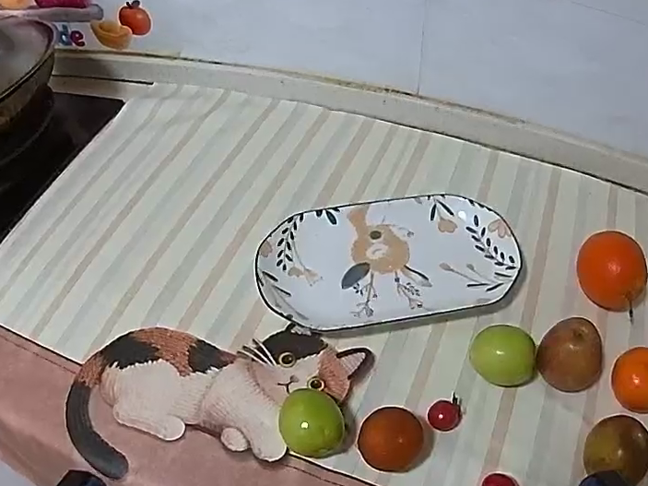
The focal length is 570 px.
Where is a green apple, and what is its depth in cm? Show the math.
Location: (501, 350)
Opposite edges: (468, 353), (534, 357)
Size in the image = sqrt((534 - 468)^2 + (357 - 353)^2) = 66 px
Physical size ≈ 6.1 cm
Distance = focal length * physical size / size in the image = 570 * 6.1 / 66 = 52.7 cm
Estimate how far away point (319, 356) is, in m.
0.538
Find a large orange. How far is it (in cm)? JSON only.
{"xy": [609, 263], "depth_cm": 52.9}
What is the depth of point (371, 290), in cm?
57.3
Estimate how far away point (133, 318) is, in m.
0.565
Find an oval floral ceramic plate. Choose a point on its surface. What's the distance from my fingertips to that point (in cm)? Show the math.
Where the fingertips would meet: pixel (339, 456), depth ≈ 13.1 cm
Oval floral ceramic plate: pixel (419, 254), depth ≈ 59.8 cm
Ahead = object depth - fingertip depth = 59.8 - 13.1 = 46.7 cm
Right of the fingertips ≈ 8.5 cm
Down from the fingertips ≈ -9.2 cm
Total distance = sqrt(ahead^2 + right^2 + down^2) = sqrt(46.7^2 + 8.5^2 + (-9.2)^2) = 48.4 cm
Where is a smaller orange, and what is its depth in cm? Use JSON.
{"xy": [640, 375], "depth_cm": 47.3}
